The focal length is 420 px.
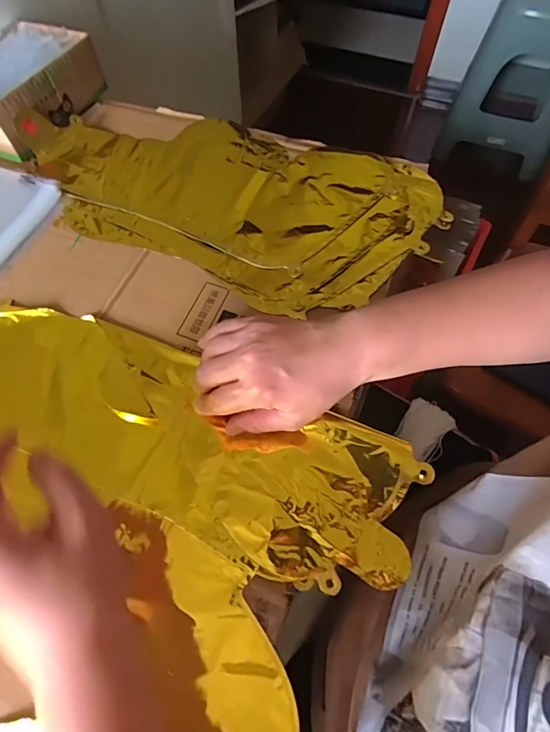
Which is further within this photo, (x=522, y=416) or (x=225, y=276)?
(x=522, y=416)

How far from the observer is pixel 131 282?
417 mm

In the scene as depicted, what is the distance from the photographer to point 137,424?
0.35 meters

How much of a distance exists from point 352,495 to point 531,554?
0.12m

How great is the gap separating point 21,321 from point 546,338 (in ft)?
1.46

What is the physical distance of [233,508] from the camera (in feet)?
1.06

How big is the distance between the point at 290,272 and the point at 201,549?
0.849 feet

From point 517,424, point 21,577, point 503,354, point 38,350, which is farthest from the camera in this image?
point 517,424

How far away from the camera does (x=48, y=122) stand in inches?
19.18

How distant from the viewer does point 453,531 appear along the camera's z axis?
361 mm

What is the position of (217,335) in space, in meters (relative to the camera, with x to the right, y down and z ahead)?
(-0.046, -0.025, 0.336)

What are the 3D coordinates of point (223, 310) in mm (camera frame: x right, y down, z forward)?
(-49, -54, 403)

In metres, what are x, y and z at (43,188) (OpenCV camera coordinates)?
(-0.268, -0.206, 0.465)

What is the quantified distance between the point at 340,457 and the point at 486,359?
13.5 cm

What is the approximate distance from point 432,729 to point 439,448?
32.4 cm

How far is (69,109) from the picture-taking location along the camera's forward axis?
52.5 cm

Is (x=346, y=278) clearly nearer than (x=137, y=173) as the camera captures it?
Yes

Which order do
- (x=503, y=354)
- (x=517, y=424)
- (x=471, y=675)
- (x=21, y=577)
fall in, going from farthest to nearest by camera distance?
(x=517, y=424) > (x=503, y=354) > (x=471, y=675) > (x=21, y=577)

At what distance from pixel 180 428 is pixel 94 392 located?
0.08 meters

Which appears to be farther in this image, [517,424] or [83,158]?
[517,424]

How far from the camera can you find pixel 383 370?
1.035 ft

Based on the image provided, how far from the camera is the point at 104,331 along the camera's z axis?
38.3 cm

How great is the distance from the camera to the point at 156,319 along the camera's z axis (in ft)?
1.30
